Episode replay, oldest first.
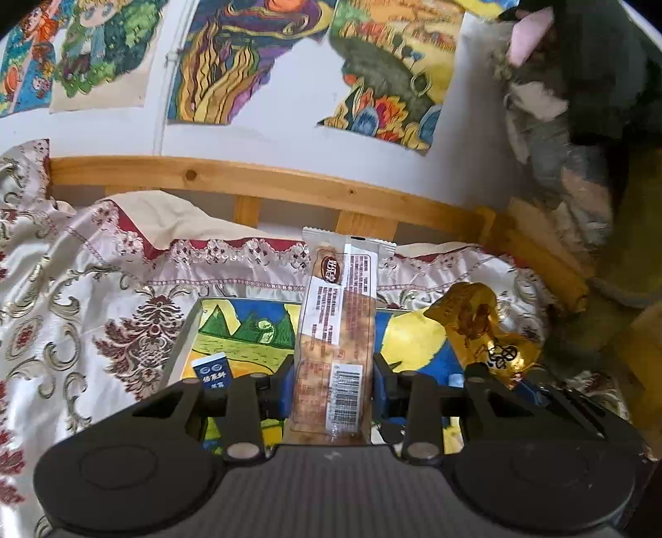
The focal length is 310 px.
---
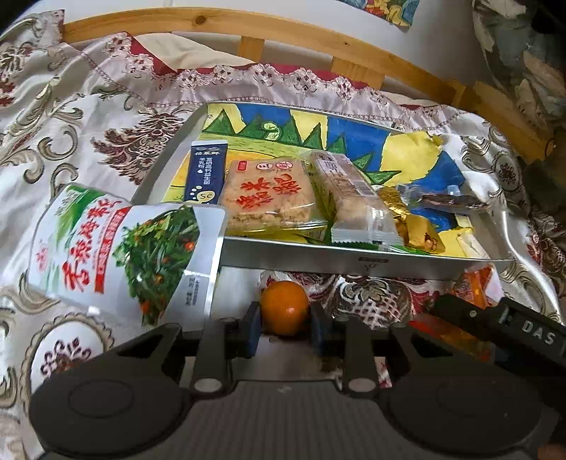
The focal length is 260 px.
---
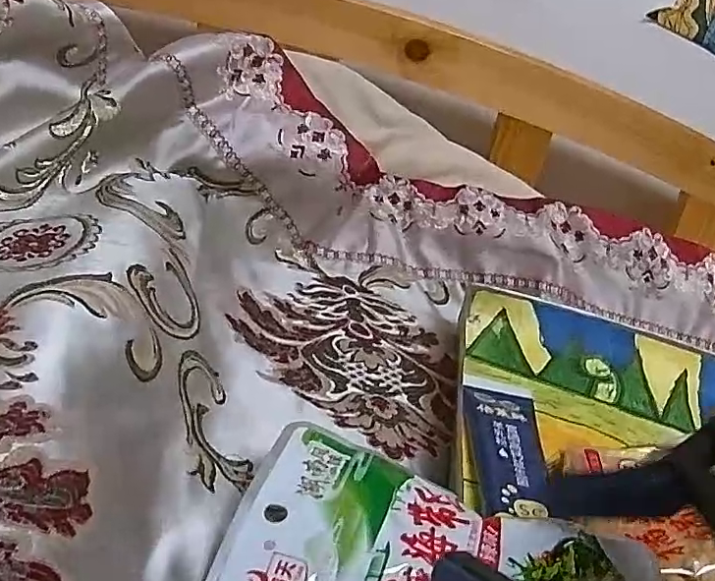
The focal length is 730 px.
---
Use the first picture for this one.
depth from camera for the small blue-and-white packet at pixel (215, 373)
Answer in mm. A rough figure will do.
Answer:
335 millimeters
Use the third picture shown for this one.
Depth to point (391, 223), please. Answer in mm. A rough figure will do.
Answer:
550 millimeters
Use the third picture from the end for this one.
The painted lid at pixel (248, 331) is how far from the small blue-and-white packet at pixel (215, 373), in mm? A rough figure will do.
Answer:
82 millimeters
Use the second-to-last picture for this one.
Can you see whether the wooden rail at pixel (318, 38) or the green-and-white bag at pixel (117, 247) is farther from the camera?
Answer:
The wooden rail
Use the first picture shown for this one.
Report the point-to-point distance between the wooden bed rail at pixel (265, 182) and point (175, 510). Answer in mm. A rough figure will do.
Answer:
518 millimeters
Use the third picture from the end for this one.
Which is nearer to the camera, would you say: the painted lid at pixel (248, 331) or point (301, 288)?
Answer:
The painted lid at pixel (248, 331)
